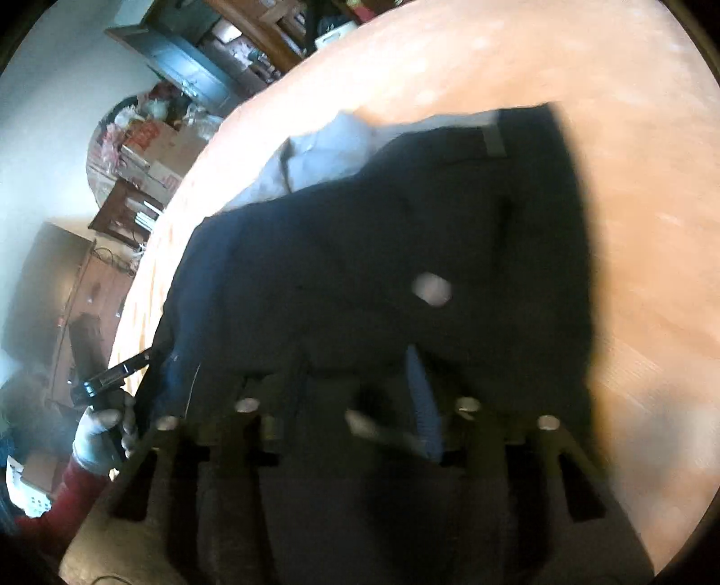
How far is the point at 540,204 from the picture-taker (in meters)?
0.117

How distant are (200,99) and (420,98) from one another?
2.186 meters

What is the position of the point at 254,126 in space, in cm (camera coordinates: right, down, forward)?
(-24.5, -40.2, 57.0)

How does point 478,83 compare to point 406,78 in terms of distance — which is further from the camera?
point 406,78

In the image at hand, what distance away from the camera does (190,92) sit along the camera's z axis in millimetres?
1451

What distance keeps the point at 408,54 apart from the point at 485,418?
0.473 meters

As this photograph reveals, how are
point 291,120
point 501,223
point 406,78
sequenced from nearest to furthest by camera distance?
point 501,223 < point 406,78 < point 291,120

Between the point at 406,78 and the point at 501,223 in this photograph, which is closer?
the point at 501,223

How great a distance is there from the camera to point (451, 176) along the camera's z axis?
0.470 ft

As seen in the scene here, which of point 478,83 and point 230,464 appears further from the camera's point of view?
point 478,83

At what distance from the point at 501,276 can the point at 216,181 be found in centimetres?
58.1

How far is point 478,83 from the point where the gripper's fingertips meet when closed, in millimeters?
279

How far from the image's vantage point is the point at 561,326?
9.8cm

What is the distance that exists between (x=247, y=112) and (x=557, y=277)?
0.994 meters

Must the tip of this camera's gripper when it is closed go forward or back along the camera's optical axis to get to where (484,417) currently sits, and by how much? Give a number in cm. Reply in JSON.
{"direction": "back", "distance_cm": 5.8}

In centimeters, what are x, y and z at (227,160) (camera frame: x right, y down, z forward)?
(-29.4, -29.8, 54.9)

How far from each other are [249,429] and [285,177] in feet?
0.855

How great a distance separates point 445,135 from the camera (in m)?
0.154

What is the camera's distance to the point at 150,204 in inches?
49.34

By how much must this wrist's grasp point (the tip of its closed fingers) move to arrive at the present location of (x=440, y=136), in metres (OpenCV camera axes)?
(0.055, -0.136, 0.026)

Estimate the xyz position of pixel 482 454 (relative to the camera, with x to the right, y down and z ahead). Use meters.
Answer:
(0.034, 0.043, 0.057)

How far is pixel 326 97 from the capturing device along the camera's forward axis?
0.395 metres

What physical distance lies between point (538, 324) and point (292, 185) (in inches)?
9.55

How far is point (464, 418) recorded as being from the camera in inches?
2.85

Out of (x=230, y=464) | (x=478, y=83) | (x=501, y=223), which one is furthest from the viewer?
(x=478, y=83)

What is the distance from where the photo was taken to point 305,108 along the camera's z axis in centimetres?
42.2

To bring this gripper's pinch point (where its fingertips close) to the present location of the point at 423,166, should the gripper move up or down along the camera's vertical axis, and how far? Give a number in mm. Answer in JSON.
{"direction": "up", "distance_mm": 110}
